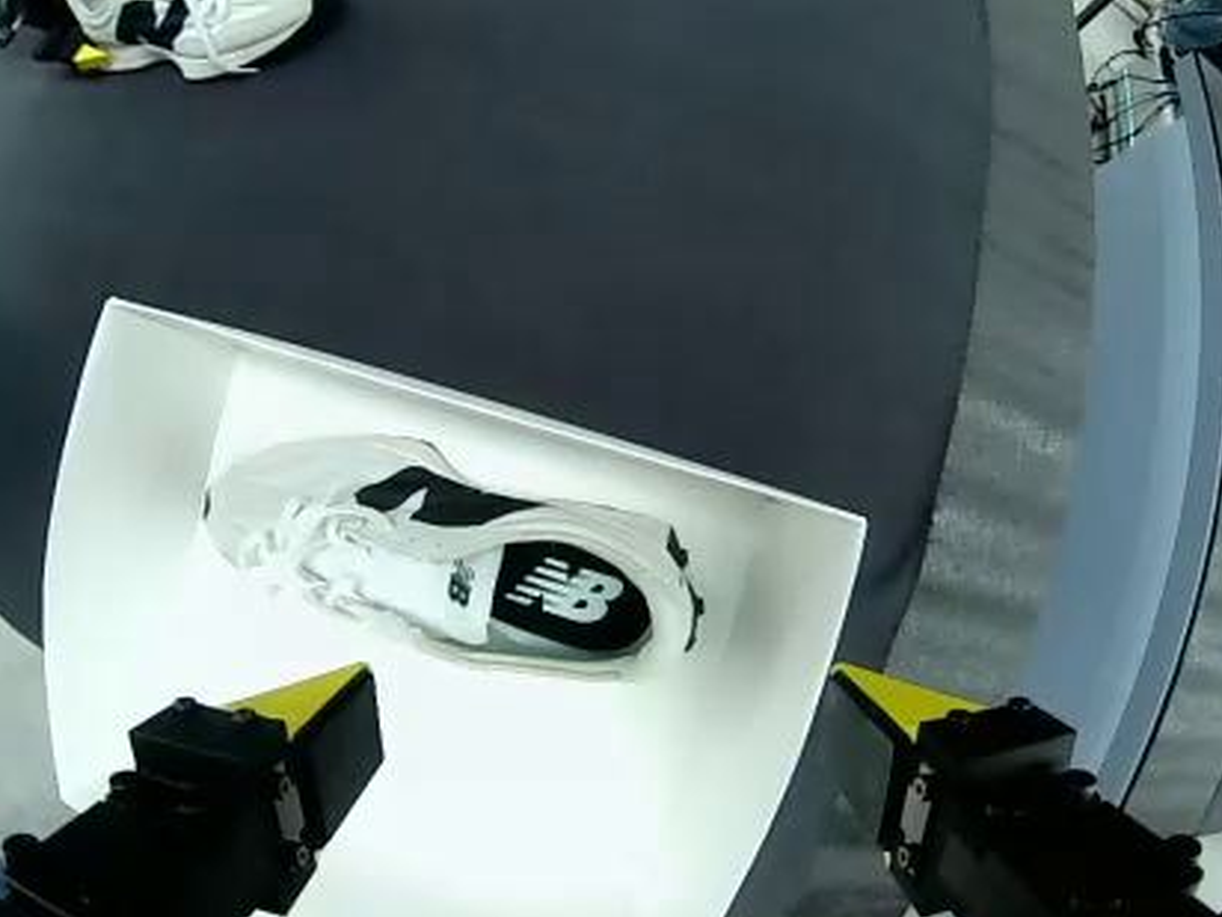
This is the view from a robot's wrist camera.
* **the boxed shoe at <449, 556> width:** 8.1 cm
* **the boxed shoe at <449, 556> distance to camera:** 28.5 cm
